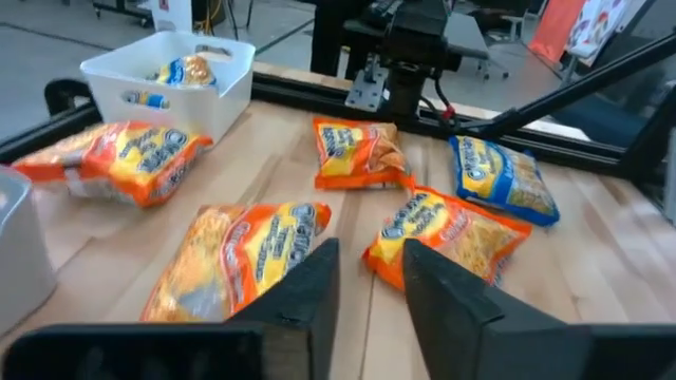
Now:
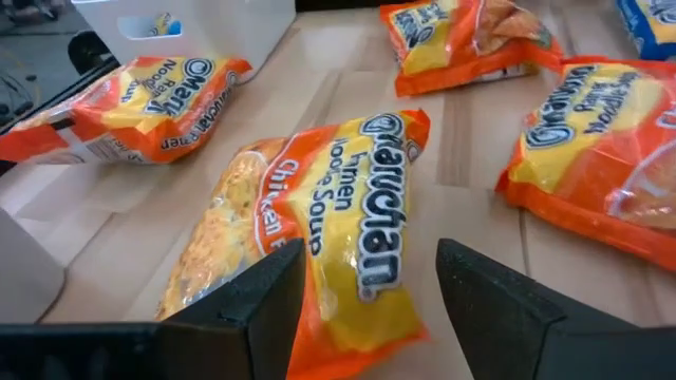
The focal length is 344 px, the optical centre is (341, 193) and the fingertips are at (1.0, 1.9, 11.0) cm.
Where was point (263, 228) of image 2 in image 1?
[226, 263]
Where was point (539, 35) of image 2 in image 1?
[404, 168]
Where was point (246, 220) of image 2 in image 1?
[215, 256]
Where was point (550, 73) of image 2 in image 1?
[410, 191]
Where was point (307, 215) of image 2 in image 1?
[256, 259]
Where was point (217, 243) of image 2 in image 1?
[196, 268]
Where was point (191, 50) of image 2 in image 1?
[170, 121]
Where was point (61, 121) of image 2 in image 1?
[73, 165]
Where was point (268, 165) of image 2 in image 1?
[231, 223]
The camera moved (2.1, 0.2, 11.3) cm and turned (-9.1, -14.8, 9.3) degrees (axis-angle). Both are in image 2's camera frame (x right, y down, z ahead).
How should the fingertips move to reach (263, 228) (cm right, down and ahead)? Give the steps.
In image 1: (226, 263)
Lens distortion: small
Corrected for the turn = (226, 263) rotated by (9.1, 14.8, -9.3) degrees = (328, 215)
Shift in x = 328 - 263 = 65 px
Pixels from centre = 328 - 341 = -13 px
Depth = (focal length * move right - pixels from centre * move ahead) / shift = (344 * 2.1 - (-13) * 11.3) / 65 = (722.4 - (-146.9)) / 65 = 869.3 / 65 = 13.4 cm
Right of the camera = (x - centre x) * depth / focal length = (263 - 341) * 13.4 / 344 = -3.0 cm
Down from the camera = (y - centre y) * depth / focal length = (228 - 193) * 13.4 / 344 = 1.4 cm
Offset = (right, down, depth) - fingertips = (-3.0, 1.4, 13.4) - (1.0, 1.9, 11.0) = (-4.0, -0.5, 2.4) cm
Is that point where the fingertips would close? no
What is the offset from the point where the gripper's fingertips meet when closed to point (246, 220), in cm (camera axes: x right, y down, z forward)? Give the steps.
In image 1: (215, 256)
Lens distortion: small
Corrected for the turn = (215, 256) rotated by (9.1, 14.8, -9.3) degrees = (317, 210)
Shift in x = 317 - 246 = 71 px
Pixels from centre = 317 - 341 = -24 px
Depth = (focal length * move right - pixels from centre * move ahead) / shift = (344 * 2.1 - (-24) * 11.3) / 71 = (722.4 - (-271.2)) / 71 = 993.6 / 71 = 14.0 cm
Right of the camera = (x - centre x) * depth / focal length = (246 - 341) * 14.0 / 344 = -3.9 cm
Down from the camera = (y - centre y) * depth / focal length = (220 - 193) * 14.0 / 344 = 1.1 cm
Offset = (right, down, depth) - fingertips = (-3.9, 1.1, 14.0) - (1.0, 1.9, 11.0) = (-4.9, -0.8, 3.0) cm
Is that point where the fingertips would close? no
